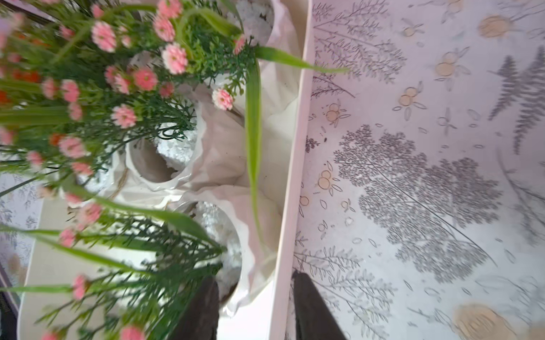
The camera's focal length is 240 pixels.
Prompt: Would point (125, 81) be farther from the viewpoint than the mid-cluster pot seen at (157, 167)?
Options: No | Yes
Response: No

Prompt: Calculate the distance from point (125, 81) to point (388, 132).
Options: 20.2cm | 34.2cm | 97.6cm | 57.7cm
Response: 20.2cm

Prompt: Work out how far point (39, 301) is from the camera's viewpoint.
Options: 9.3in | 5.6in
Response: 9.3in

